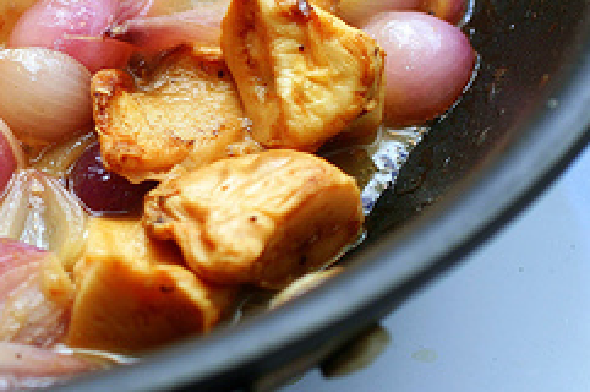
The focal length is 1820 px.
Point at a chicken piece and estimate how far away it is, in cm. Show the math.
Location: (258, 216)
Opposite edges: (145, 221), (361, 211)
Size in pixels = √((361 - 145)² + (221 - 211)²) = 216 px
Real size ≈ 3.6 cm
Distance = focal length · real size / size in pixels = 1820 · 3.6 / 216 = 30.3 cm
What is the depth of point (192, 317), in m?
0.294
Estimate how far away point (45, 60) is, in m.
0.334
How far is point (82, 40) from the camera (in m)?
0.340
